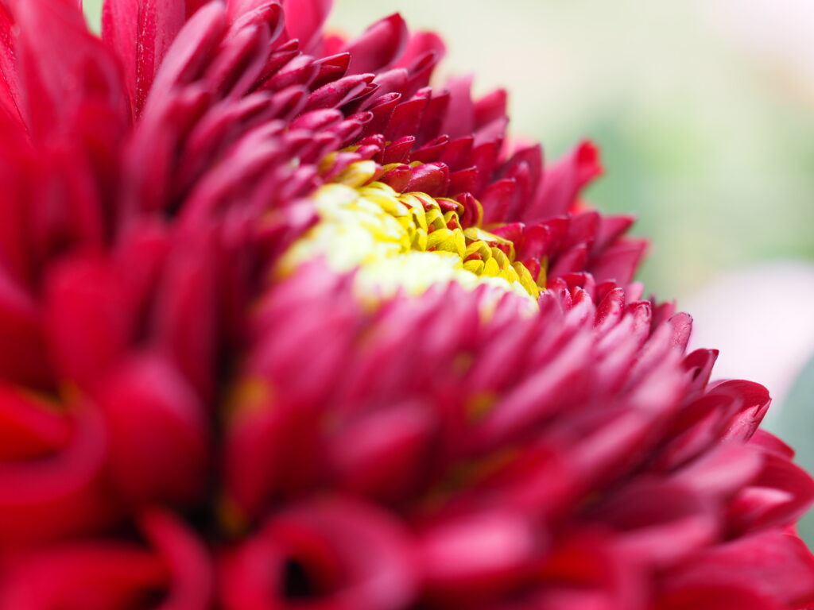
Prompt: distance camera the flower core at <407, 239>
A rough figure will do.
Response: 8 cm.

